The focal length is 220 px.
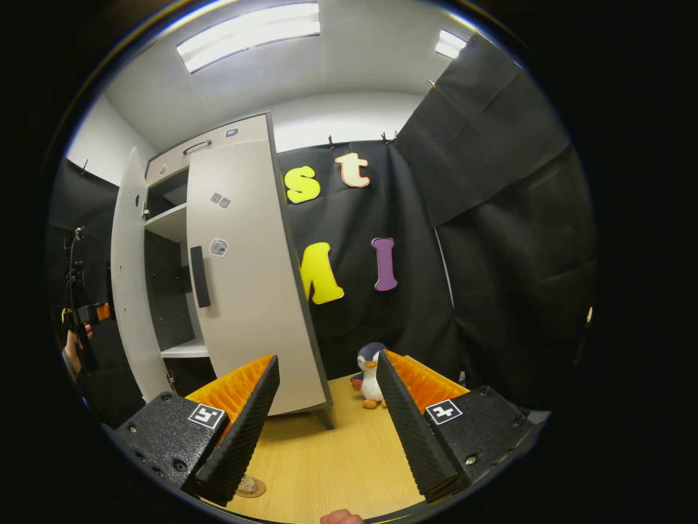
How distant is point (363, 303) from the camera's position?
40.08 inches

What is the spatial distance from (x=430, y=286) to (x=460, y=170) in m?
0.693

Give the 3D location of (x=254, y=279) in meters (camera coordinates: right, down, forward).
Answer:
(-0.193, 0.040, 0.424)

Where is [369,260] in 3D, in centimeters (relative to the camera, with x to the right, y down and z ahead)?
(10.0, -0.7, 105.6)

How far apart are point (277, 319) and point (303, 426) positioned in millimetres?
348

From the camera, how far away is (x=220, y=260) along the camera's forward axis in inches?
16.33

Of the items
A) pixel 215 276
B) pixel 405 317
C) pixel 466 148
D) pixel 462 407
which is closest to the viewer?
pixel 462 407

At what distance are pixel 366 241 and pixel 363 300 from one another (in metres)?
0.319

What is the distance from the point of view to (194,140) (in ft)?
1.549

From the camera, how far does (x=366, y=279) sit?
1.038 meters

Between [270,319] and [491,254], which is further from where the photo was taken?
[491,254]

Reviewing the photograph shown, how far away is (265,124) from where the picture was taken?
514 mm

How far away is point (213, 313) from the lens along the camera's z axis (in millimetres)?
392

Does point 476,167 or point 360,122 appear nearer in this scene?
point 476,167

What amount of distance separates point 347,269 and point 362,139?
965 mm

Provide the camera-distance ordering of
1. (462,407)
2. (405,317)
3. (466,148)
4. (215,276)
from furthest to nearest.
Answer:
(405,317)
(466,148)
(215,276)
(462,407)

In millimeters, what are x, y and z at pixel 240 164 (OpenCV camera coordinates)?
(-268, -296, 462)

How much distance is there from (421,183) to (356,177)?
0.369 meters

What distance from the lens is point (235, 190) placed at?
0.450 m

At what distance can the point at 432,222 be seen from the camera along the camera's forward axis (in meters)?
1.124

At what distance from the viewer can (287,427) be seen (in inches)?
15.40

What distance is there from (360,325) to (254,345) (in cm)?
67.0

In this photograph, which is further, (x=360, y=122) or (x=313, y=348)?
(x=360, y=122)
